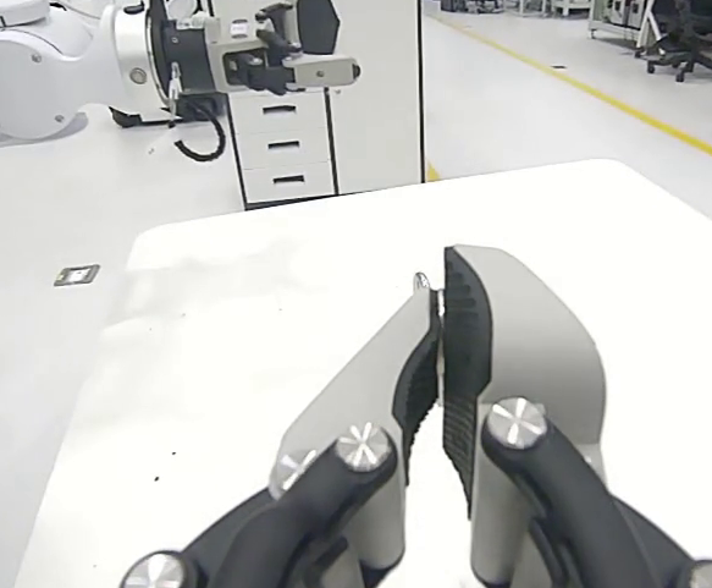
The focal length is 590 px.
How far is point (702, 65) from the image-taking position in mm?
4718

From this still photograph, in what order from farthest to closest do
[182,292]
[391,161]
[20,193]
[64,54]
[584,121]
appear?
[584,121]
[20,193]
[391,161]
[182,292]
[64,54]

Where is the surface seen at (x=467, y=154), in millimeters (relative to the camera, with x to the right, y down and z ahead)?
(606, -753, 3139)

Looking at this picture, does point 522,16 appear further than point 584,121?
Yes

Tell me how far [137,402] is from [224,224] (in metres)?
0.31

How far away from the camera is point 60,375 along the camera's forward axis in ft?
5.57

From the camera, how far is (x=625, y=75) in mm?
4487

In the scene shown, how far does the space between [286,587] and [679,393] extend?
14.55 inches

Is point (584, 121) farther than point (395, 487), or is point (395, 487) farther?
point (584, 121)

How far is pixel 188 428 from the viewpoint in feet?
1.34

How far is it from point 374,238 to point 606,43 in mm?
6118

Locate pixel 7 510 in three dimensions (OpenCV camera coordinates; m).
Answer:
(-0.767, 0.478, 1.312)

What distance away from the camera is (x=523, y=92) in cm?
417.7

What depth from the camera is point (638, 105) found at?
3788mm

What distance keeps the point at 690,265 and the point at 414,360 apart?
486 millimetres

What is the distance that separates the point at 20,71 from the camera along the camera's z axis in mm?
426

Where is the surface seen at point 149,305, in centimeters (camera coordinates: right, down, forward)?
(-19.4, 1.1, 56.4)

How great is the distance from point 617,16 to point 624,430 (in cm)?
608.8

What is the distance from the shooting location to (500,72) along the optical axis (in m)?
4.73

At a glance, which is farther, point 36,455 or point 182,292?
point 36,455

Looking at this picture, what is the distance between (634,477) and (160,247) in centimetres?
54.0

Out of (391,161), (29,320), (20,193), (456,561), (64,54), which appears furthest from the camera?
(20,193)

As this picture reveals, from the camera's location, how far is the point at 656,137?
3.21m
